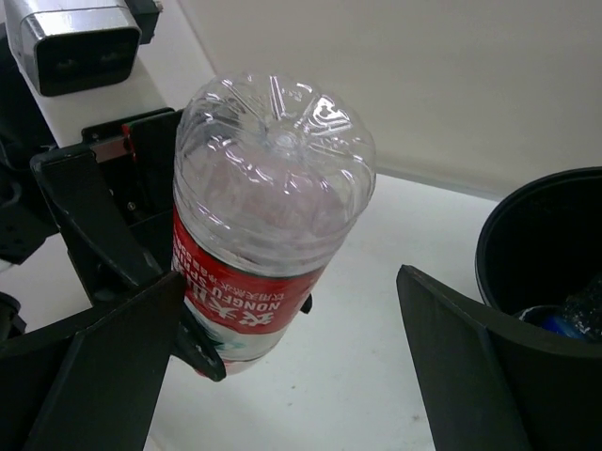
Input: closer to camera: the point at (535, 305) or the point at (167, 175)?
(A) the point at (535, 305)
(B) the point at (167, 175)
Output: (B)
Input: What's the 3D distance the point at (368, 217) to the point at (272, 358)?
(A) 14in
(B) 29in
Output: (A)
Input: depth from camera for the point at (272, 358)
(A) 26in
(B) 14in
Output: (A)
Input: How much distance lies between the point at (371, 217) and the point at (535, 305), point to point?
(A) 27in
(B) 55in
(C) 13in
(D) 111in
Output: (C)
